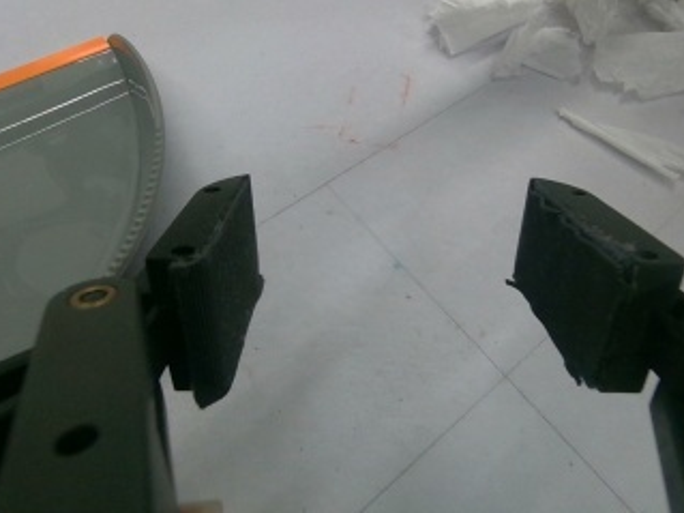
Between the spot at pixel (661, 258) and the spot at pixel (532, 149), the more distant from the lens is the spot at pixel (532, 149).
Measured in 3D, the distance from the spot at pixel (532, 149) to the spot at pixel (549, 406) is 10.2 cm.
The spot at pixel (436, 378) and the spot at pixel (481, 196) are 7.3 cm apart.
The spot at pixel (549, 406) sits 13.9 cm from the camera.
